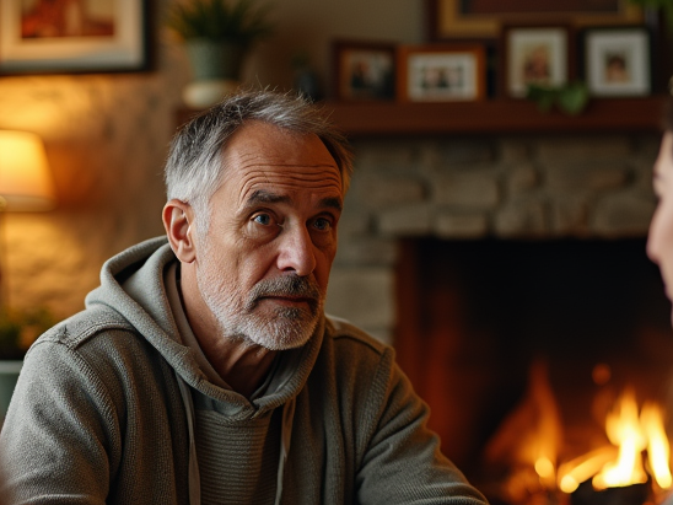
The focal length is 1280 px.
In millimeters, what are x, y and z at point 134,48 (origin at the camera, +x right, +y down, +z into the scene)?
(-664, -669, 4234)

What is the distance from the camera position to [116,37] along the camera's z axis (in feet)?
13.9

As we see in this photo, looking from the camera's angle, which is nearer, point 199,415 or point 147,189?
point 199,415

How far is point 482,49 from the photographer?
3972 mm

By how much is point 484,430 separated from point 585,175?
3.05ft

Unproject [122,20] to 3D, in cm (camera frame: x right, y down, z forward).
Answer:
(-71, -76, 425)

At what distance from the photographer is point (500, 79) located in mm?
3930

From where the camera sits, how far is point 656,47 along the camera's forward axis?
12.8 feet

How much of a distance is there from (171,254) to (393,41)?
87.0 inches

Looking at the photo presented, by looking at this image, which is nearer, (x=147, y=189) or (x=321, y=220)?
(x=321, y=220)

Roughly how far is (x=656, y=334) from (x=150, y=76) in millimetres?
1876

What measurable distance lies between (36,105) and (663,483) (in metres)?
2.38

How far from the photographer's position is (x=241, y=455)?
185 cm

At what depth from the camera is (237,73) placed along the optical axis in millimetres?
3990

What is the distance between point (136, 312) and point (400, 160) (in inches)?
87.6

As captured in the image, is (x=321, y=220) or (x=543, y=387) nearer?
(x=321, y=220)

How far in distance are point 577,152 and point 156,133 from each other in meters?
1.37

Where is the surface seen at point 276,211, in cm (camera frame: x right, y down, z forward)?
(-9, -6, 192)

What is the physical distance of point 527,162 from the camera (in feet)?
13.0

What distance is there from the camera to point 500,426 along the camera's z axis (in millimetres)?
4221

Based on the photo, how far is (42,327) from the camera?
12.7 ft
